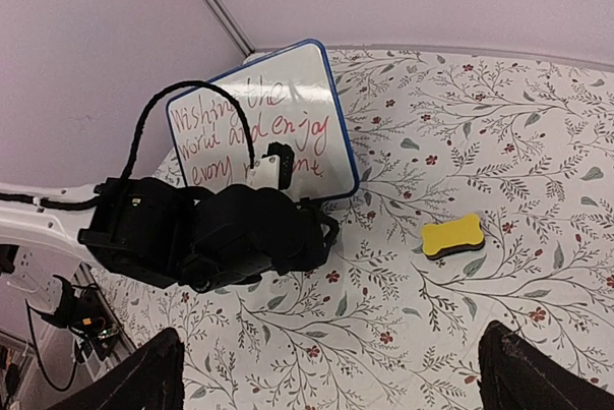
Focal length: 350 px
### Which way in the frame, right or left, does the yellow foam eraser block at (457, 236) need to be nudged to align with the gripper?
left

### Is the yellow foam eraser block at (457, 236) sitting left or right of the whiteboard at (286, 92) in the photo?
right

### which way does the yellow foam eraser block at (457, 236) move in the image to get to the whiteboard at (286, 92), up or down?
up

